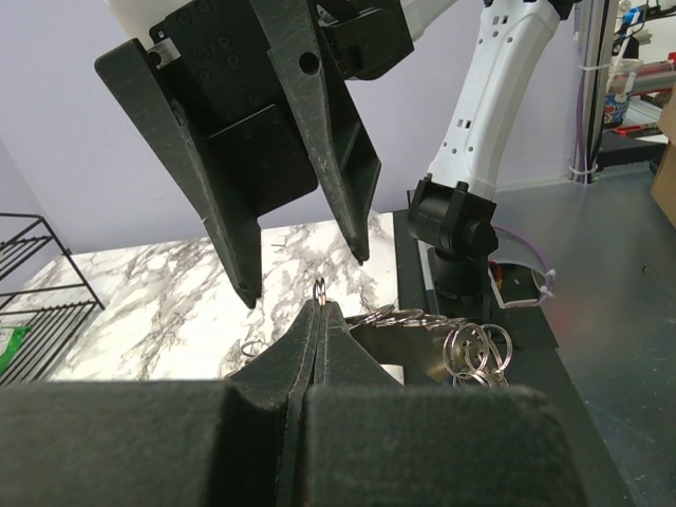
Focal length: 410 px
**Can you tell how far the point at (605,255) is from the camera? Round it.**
21 inches

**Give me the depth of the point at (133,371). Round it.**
20 inches

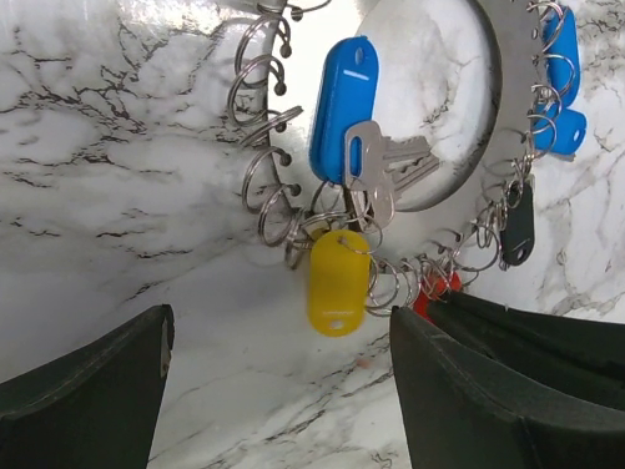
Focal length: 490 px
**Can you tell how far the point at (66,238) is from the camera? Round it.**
5 inches

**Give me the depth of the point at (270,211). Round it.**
7 inches

